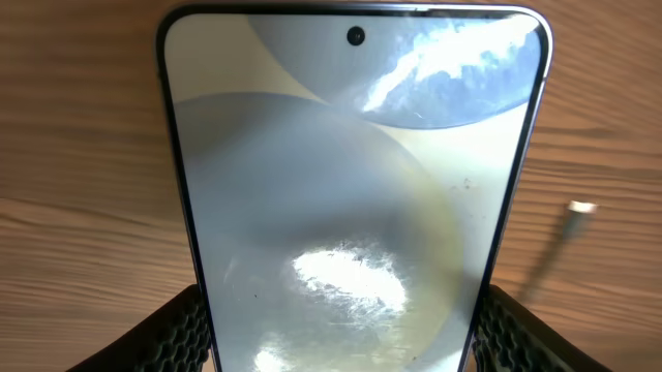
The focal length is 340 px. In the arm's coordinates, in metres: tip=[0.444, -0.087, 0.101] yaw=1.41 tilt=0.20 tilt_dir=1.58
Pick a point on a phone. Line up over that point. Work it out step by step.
Phone: at (353, 107)
Where the gripper would land: (328, 305)
Gap right in the image ≈ 0.004 m
Gap up in the image ≈ 0.056 m
Image right, in the arm's axes = (cos(yaw), sin(yaw)) = (cos(1.41), sin(1.41)) = (0.160, 0.987)
Image up, in the arm's axes = (-sin(yaw), cos(yaw)) = (-0.987, 0.160)
Move = gap right × image right + gap up × image up = 0.004 × (0.160, 0.987) + 0.056 × (-0.987, 0.160) = (-0.055, 0.013) m
Target = tip + move = (0.444, -0.087) + (-0.055, 0.013) = (0.389, -0.074) m
Distance to move = √((-0.055)² + 0.013²) = 0.057 m
Lined up already (within 0.02 m)? 0.057 ≥ 0.02, so no
